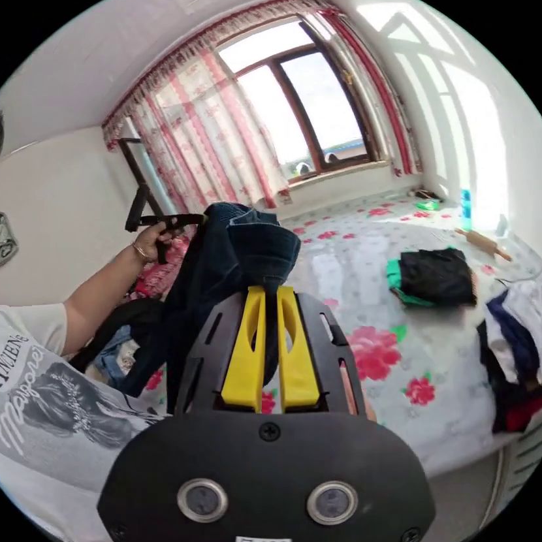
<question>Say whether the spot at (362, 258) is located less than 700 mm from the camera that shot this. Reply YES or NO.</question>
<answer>NO</answer>
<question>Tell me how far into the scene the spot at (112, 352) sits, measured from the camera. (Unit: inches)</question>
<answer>roughly 28.2 in</answer>
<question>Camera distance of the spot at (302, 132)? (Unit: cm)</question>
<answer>roughly 173.2 cm</answer>
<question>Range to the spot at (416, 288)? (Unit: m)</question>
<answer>roughly 0.513 m</answer>
